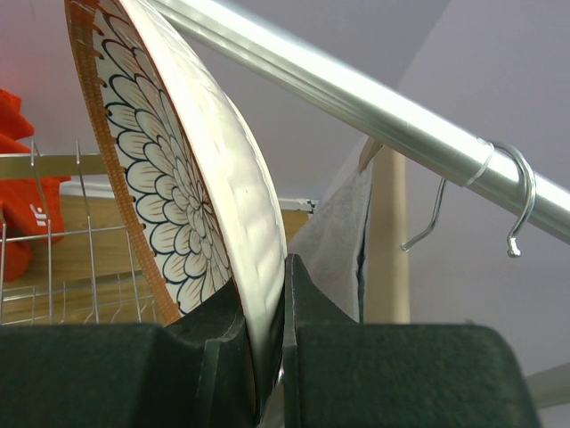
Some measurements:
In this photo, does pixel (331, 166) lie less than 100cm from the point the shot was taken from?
Yes.
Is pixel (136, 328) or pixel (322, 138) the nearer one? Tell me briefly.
Between pixel (136, 328) and pixel (322, 138), the one closer to the camera is pixel (136, 328).
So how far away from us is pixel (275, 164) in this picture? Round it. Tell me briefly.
The distance between the lens and pixel (275, 164) is 73cm.
